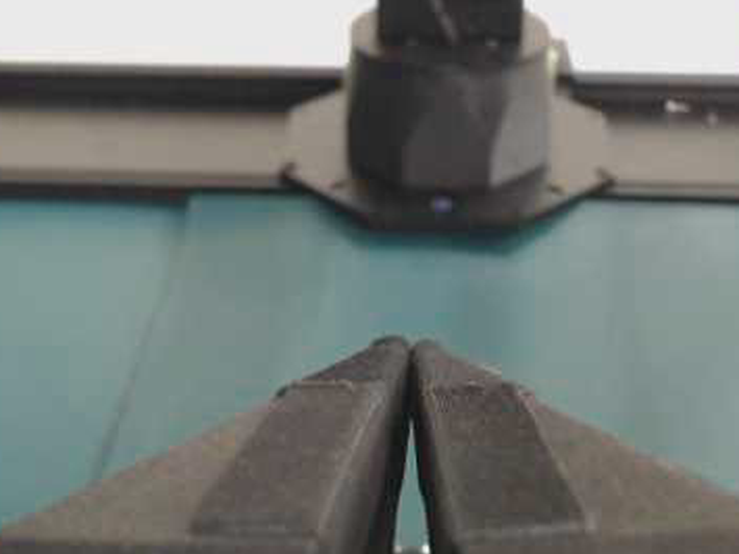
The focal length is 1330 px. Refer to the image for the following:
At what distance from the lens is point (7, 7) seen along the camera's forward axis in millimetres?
1065

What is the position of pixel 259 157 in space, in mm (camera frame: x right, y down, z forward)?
(-68, -74, 821)

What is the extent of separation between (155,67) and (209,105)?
0.160 ft

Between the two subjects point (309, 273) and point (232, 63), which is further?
point (232, 63)

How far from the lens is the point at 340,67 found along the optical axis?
0.896m

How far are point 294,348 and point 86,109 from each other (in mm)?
328

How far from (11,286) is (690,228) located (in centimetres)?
36.6

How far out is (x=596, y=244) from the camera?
71.5 cm

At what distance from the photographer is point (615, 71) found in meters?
0.893

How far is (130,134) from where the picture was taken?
0.851 metres

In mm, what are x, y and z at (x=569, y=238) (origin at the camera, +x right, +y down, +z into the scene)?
(109, -21, 722)

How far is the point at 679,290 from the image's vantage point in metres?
0.675

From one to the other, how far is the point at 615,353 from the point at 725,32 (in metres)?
0.506

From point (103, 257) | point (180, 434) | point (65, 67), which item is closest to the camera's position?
point (180, 434)

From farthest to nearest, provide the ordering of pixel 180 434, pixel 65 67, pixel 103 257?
pixel 65 67
pixel 103 257
pixel 180 434

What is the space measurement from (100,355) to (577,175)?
29.2 centimetres

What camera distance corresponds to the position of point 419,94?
0.713 metres

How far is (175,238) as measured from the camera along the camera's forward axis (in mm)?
738

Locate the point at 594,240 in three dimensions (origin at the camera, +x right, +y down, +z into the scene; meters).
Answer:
(0.123, -0.020, 0.720)

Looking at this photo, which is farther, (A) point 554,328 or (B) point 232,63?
(B) point 232,63

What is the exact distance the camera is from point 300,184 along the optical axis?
762mm

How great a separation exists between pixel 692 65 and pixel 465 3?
1.239ft

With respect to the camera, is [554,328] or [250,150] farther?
[250,150]
